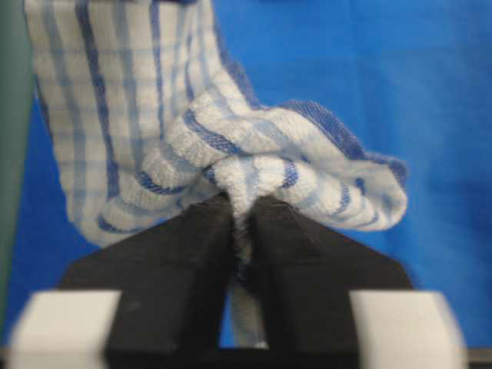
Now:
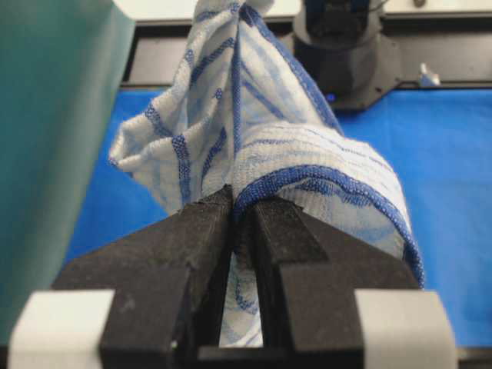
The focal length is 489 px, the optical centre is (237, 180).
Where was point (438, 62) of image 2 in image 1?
out of view
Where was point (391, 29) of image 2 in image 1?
out of view
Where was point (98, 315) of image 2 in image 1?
on the gripper
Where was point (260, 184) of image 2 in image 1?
moved
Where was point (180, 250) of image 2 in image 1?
on the gripper
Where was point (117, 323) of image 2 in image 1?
on the gripper
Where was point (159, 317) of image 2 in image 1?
on the gripper
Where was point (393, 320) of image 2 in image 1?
on the gripper
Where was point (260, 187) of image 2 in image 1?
moved
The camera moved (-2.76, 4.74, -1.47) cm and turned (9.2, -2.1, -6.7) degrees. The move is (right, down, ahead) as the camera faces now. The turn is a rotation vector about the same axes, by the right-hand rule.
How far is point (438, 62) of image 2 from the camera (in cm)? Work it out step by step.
Match in image 1: out of view, so can't triangulate
Estimated depth ≈ 65.6 cm
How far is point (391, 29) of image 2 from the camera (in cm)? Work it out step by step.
Match in image 1: out of view, so can't triangulate
Estimated depth ≈ 68.7 cm
